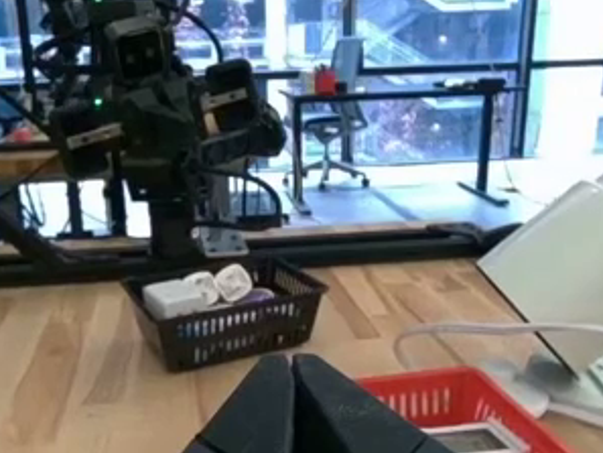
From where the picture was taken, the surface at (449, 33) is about 405.7 centimeters away.
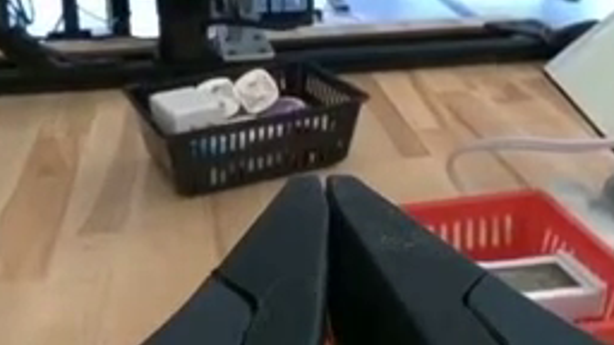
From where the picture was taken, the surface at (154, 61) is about 73.9 centimeters away.
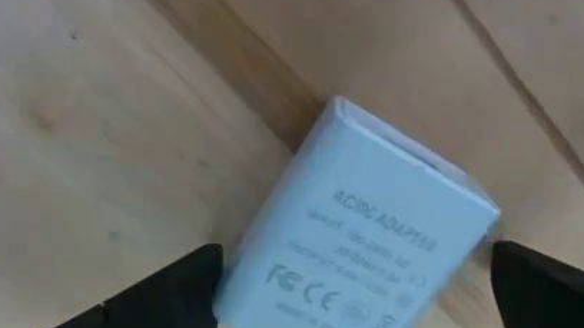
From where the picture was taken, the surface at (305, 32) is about 9.5 centimeters away.
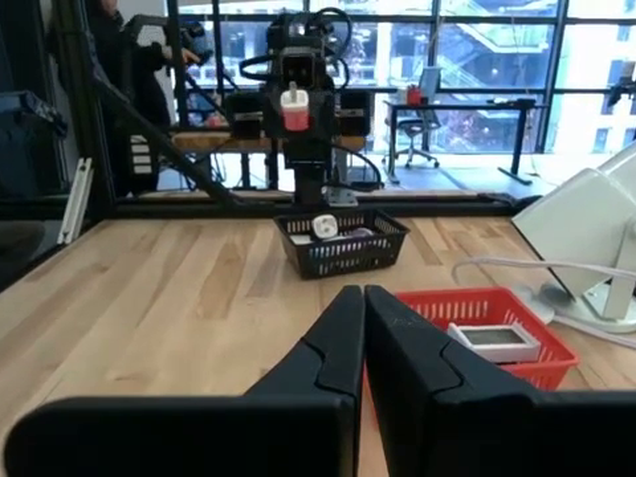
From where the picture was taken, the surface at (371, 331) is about 8.9 centimeters away.
